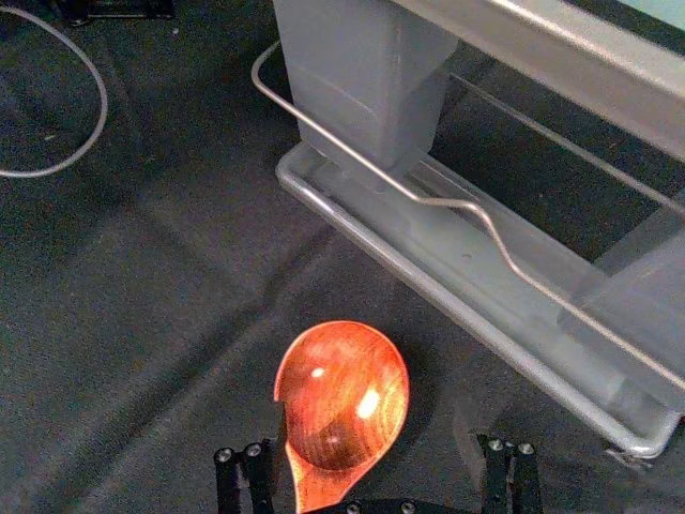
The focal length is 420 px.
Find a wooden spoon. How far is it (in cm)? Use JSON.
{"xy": [340, 379], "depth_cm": 20.0}
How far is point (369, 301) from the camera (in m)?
0.231
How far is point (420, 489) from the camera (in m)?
0.201
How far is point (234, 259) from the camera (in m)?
0.243
